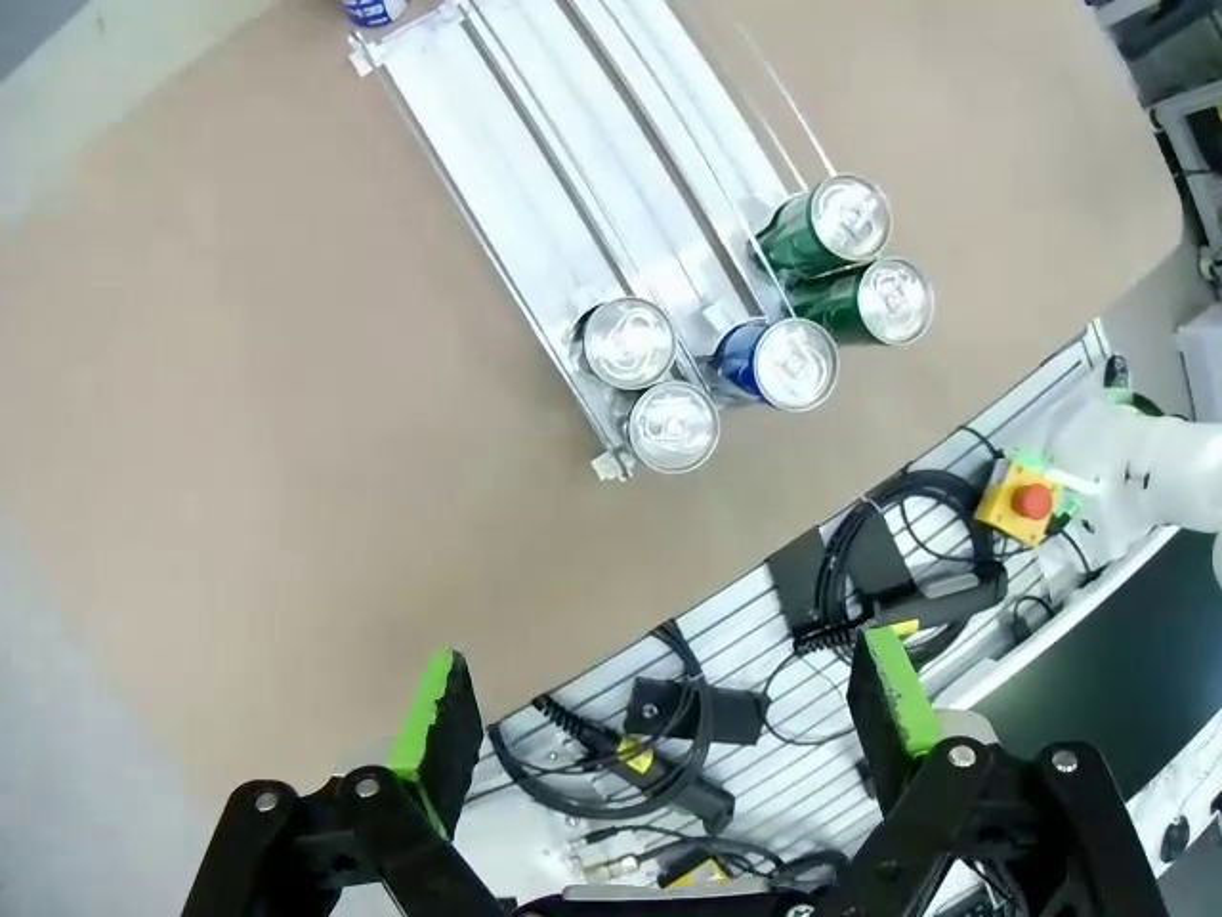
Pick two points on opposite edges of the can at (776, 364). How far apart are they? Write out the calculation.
Real span ≈ 5.1 cm
Edges: (759, 401), (798, 319)
Span in the image = √((798 − 759)² + (401 − 319)²) = 91 px
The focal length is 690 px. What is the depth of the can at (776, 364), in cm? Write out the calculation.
Distance = focal length × real span / span in the image = 690 × 5.1 / 91 = 38.7 cm
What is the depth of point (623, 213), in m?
0.477
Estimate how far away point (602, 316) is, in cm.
37.2
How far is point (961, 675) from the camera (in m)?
0.756
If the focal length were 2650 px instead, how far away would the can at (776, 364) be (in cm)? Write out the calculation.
Distance = focal length × real span / span in the image = 2650 × 5.1 / 91 = 148.5 cm
